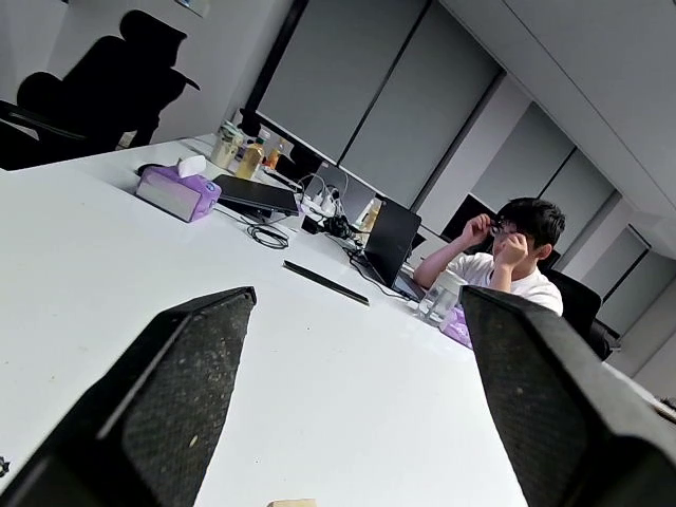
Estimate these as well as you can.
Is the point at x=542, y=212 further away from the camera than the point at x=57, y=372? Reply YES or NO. YES
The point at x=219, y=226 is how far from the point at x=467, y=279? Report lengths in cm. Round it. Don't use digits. ninety-six centimetres
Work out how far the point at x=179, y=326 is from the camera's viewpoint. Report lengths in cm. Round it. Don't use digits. six centimetres
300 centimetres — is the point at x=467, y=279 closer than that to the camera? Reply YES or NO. YES
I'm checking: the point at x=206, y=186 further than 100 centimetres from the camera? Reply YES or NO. NO
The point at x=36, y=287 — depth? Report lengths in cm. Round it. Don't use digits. twenty-seven centimetres
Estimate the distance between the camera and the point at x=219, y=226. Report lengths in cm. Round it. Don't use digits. sixty-five centimetres
